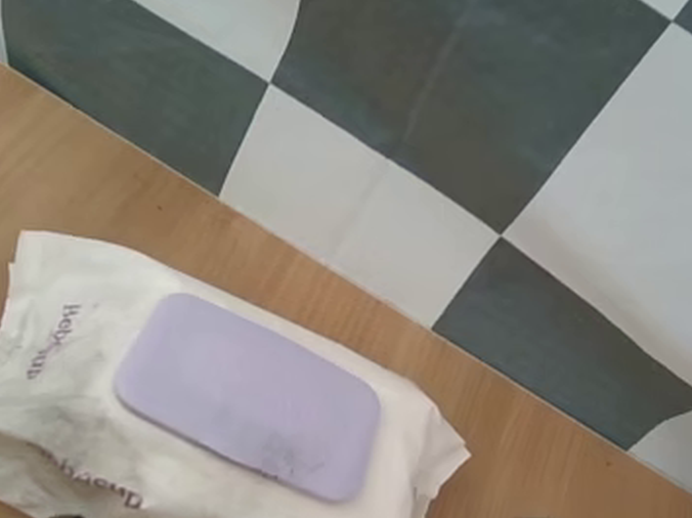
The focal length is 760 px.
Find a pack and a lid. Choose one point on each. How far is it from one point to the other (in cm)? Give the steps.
Pack: pixel (55, 454), depth ≈ 29.0 cm
Lid: pixel (249, 393), depth ≈ 32.0 cm
Offset in the image plane ≈ 7.2 cm
Depth offset = 32.0 - 29.0 = 3.0 cm
Total distance = sqrt(offset in the image plane^2 + depth offset^2) = sqrt(7.2^2 + 3.0^2) = 7.8 cm
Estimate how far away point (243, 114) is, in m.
0.44
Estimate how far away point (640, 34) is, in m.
0.32
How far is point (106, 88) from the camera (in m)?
0.45
